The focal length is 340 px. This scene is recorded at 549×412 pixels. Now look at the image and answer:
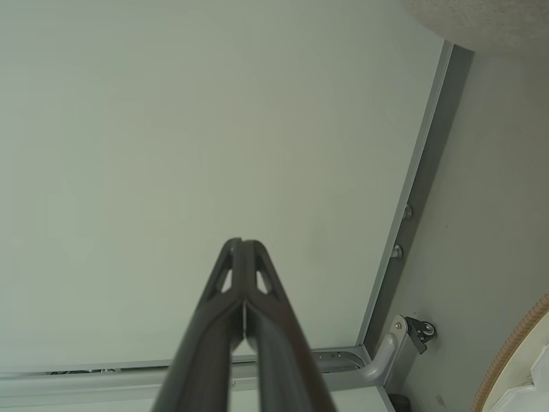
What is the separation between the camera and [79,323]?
2.422 ft

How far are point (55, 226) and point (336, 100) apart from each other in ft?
1.941

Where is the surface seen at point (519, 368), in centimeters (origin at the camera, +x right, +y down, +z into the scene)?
(29.0, 19.3, 41.8)

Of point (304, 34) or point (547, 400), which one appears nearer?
point (547, 400)

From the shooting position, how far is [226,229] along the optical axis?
71.0 centimetres

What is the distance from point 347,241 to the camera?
0.785 metres

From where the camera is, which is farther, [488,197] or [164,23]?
[488,197]

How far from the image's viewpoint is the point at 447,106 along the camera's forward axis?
720mm

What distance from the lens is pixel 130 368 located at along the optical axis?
83.6 centimetres

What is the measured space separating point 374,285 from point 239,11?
674mm

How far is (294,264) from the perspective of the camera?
0.788 metres

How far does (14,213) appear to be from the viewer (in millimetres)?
593

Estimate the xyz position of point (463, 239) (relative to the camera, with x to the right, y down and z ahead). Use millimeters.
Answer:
(360, 65, 688)

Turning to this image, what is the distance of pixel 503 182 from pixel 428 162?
195mm

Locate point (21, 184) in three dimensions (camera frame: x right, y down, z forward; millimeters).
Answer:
(-469, -41, 573)

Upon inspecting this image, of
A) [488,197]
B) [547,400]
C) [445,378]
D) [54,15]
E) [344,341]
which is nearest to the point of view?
[547,400]

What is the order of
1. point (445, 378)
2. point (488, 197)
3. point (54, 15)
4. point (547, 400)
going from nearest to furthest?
point (547, 400) < point (54, 15) < point (488, 197) < point (445, 378)

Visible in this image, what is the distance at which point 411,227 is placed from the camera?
0.847 meters

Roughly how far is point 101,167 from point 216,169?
21.4cm

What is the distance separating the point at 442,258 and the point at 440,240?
36 millimetres

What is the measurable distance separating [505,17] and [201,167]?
0.501 meters

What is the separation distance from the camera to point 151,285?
0.734m
